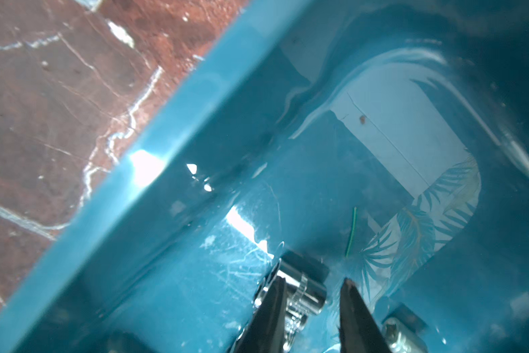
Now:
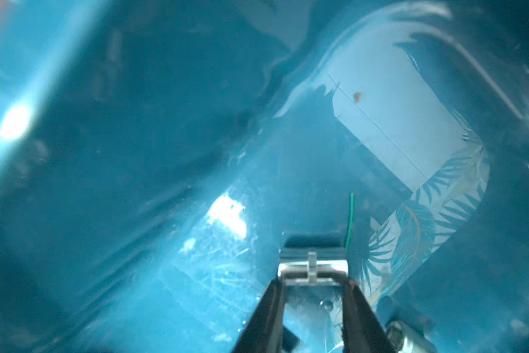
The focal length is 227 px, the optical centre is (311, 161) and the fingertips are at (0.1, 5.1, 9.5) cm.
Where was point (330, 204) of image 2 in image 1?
[335, 211]
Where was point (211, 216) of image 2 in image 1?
[229, 217]
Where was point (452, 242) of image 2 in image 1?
[447, 249]
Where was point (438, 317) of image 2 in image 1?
[428, 317]
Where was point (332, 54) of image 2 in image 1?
[343, 86]
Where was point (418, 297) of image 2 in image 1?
[412, 298]
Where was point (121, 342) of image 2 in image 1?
[142, 324]
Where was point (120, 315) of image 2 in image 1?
[145, 300]
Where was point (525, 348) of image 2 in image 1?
[502, 348]
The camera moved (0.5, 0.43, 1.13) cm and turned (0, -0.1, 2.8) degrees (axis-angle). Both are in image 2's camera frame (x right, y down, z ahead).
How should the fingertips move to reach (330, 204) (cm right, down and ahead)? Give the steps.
Same point in image 1: (335, 211)
Lens distortion: small
Corrected for the turn = (335, 211) rotated by (0, 0.1, -2.8) degrees = (338, 210)
Disparity in x = 338 − 330 = 8 px, too small to triangulate
Estimated depth ≈ 9.0 cm
Right of the camera = (x − centre x) × depth ÷ focal length = (330 − 311) × 9.0 ÷ 227 = 0.8 cm
Down from the camera = (y − centre y) × depth ÷ focal length = (204 − 161) × 9.0 ÷ 227 = 1.7 cm
From the fingertips = (right, down, depth) − fingertips = (0.8, 1.7, 9.0) − (0.1, 5.1, 9.5) = (0.7, -3.4, -0.5) cm
Would the fingertips close on that exact spot? no
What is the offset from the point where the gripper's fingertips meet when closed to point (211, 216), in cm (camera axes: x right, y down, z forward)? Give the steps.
Same point in image 1: (229, 217)
Lens distortion: small
Corrected for the turn = (229, 217) rotated by (0, 0.1, -2.8) degrees = (232, 221)
Disparity in x = 232 − 211 = 21 px
Pixels from centre = 232 − 311 = -79 px
Depth = (focal length × move right − pixels from centre × move ahead) ÷ disparity = (227 × 0.5 − (-79) × 1.13) ÷ 21 = (113.5 − (-89.27)) ÷ 21 = 202.77 ÷ 21 = 9.7 cm
Right of the camera = (x − centre x) × depth ÷ focal length = (211 − 311) × 9.7 ÷ 227 = -4.3 cm
Down from the camera = (y − centre y) × depth ÷ focal length = (216 − 161) × 9.7 ÷ 227 = 2.4 cm
From the fingertips = (right, down, depth) − fingertips = (-4.3, 2.4, 9.7) − (0.1, 5.1, 9.5) = (-4.4, -2.7, 0.2) cm
Would the fingertips close on that exact spot? no
